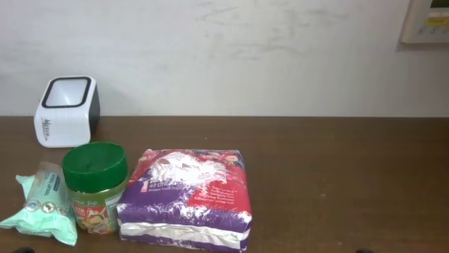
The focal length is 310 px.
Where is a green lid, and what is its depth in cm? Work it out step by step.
Pixel: (94, 165)
Opposite edges: (64, 173), (126, 160)
Apparent size = sqrt((126 - 64)^2 + (173 - 160)^2) = 63 px
Actual size: about 6.1 cm
Depth = focal length * actual size / apparent size = 310 * 6.1 / 63 = 30.0 cm
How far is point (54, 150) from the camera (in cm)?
51.8
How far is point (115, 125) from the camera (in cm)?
60.0
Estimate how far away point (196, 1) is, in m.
0.531
